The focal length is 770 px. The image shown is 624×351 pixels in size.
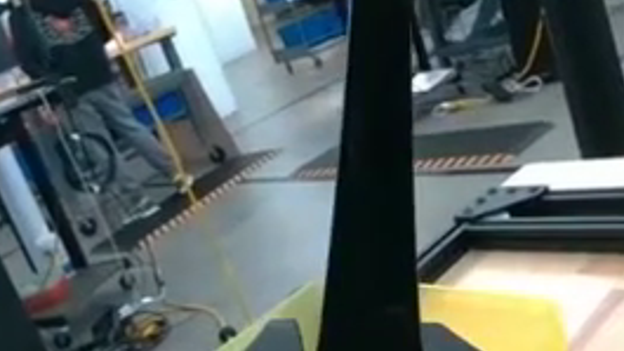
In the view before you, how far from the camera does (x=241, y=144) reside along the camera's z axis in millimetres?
5482

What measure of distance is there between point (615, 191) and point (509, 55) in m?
4.230

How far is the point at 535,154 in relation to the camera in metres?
3.412

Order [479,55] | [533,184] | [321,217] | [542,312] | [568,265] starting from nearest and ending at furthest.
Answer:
[542,312] → [568,265] → [533,184] → [321,217] → [479,55]

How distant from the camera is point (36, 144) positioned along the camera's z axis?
134.58 inches

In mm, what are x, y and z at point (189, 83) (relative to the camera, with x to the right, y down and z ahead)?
(-814, -599, 5057)

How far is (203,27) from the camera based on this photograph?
5776 mm

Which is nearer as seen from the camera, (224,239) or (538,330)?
(538,330)

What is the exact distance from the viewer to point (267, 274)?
314.8 cm

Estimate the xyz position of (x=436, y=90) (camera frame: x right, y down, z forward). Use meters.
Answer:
(0.760, -0.514, 4.763)

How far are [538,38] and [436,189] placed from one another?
140.6 cm

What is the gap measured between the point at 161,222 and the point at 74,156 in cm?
83.7

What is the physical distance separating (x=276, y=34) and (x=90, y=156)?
2.550 metres

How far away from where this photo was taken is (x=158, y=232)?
13.883ft

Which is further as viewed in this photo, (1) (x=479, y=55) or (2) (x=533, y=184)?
(1) (x=479, y=55)

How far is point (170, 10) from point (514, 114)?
2787 millimetres

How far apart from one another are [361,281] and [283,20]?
5933 millimetres

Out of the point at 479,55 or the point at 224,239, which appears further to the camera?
the point at 479,55

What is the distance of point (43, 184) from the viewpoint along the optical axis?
3.476 m

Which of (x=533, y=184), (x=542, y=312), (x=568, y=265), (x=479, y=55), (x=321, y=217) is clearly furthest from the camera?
(x=479, y=55)

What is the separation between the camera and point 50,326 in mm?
3104

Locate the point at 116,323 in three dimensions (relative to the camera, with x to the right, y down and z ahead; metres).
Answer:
(-0.793, 0.601, 3.030)

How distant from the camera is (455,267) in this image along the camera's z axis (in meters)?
0.610
